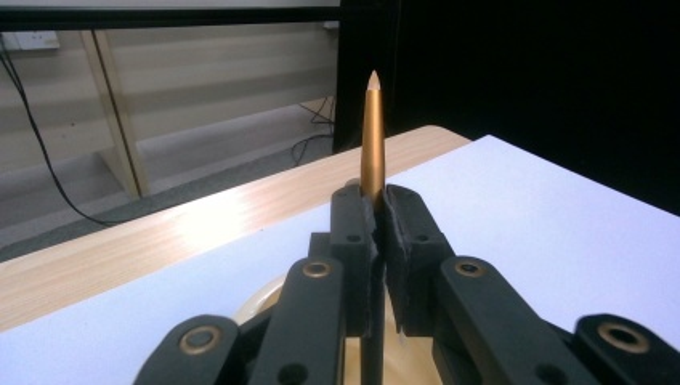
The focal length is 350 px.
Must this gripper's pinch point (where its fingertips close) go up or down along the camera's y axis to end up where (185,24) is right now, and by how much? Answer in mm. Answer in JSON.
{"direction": "up", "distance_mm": 409}

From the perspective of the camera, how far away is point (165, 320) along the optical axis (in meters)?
0.232

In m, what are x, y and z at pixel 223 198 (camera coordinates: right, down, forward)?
(-0.128, 0.006, 0.379)

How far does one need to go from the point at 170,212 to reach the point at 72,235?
115.6 cm

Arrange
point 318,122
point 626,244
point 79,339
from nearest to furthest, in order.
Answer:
point 79,339 < point 626,244 < point 318,122

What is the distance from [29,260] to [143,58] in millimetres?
1080

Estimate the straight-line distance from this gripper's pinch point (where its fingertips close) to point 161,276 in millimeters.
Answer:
212

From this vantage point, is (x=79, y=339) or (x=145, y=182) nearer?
(x=79, y=339)

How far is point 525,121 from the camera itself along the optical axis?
1.038 meters

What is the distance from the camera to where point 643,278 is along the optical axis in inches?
12.20

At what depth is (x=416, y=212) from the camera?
0.303 feet

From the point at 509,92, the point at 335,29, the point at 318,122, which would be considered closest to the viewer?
the point at 509,92

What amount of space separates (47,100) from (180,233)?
104.4 centimetres

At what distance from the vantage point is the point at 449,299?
67 mm

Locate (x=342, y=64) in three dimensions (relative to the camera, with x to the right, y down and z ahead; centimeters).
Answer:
(0.5, -46.9, 127.4)

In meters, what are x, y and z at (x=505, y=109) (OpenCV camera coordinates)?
(0.511, -0.257, 1.074)

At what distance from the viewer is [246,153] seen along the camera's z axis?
5.745ft

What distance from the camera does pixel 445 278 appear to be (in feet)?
0.228

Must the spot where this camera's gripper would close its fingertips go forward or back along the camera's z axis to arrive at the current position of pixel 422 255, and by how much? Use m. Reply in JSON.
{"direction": "back", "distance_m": 0.035}

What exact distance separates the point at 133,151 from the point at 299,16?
30.62 inches

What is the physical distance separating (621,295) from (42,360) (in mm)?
419

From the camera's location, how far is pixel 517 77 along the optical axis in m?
1.012

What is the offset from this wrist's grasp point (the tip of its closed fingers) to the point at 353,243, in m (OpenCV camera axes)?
(-0.007, 0.004, -0.035)

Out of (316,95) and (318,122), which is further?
(318,122)

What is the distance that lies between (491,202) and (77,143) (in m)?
1.282

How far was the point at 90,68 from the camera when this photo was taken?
3.464 ft
